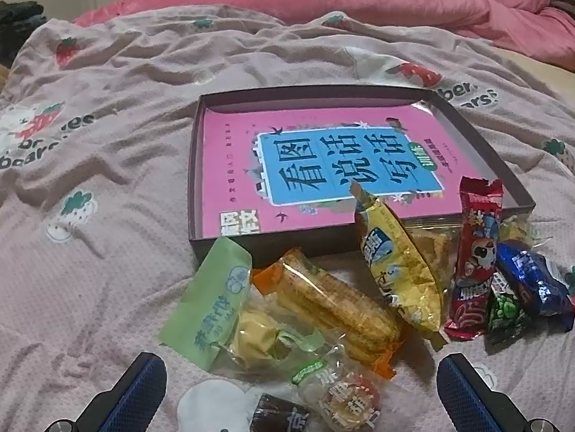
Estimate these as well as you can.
If x-coordinates increased from the right edge toward the left edge, would the pale green sachet seen at (209,305) have a lower x-coordinate than the glossy yellow pouch?
(1) no
(2) yes
-> 1
If the photo were cut along a vertical line running between the glossy yellow pouch and the pale green sachet seen at (209,305), which piece would hold the glossy yellow pouch, the right or left one?
(1) right
(2) left
-> 1
Zoomed in at the top of this image and scrolling down, which of the glossy yellow pouch or the small dark square candy seen at (280,429) comes into view first?
(1) the glossy yellow pouch
(2) the small dark square candy
-> 1
